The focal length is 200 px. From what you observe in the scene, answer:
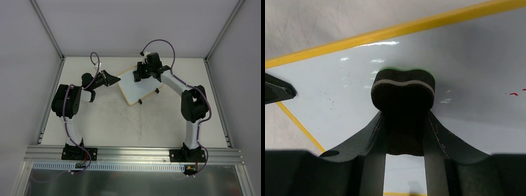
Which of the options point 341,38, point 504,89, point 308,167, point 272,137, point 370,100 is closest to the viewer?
point 308,167

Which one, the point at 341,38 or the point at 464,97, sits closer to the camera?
the point at 464,97

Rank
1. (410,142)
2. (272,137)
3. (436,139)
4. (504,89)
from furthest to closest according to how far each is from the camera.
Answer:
1. (272,137)
2. (410,142)
3. (504,89)
4. (436,139)

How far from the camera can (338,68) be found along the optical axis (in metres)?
0.16

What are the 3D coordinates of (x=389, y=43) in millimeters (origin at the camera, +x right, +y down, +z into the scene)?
(-3, -35, 134)

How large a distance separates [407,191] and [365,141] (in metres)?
0.20

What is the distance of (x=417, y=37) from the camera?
0.402 ft

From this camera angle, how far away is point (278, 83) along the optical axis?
16.8cm

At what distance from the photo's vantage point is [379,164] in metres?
0.09

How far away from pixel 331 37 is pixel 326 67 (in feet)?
0.63

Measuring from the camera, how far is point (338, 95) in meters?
0.18

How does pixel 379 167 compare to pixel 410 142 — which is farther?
pixel 410 142

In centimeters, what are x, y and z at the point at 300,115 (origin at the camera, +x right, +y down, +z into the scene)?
(-9.0, 1.7, 19.9)

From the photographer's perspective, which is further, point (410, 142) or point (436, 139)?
point (410, 142)

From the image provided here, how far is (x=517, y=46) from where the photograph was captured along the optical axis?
107mm

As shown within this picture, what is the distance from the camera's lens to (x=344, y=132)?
0.20 metres

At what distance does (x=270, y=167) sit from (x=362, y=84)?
13.3 cm

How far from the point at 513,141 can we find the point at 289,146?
0.35 metres

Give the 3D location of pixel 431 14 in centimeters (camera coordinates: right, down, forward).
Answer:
(4.9, -11.1, 27.0)

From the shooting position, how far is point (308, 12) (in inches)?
13.44

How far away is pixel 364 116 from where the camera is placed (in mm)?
189

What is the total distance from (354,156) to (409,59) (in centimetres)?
8.4

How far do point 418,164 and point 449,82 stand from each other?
0.377 ft
